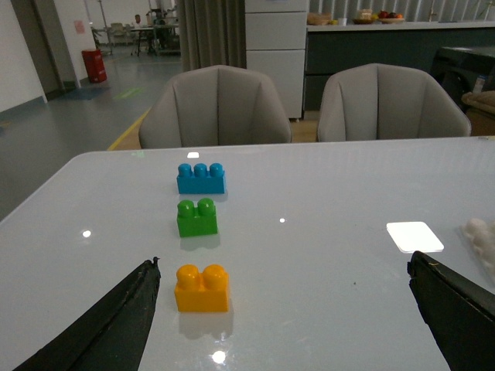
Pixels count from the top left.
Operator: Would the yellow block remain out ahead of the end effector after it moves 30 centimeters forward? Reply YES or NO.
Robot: NO
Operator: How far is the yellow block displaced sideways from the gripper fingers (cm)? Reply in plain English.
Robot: Should be 6.3 centimeters left.
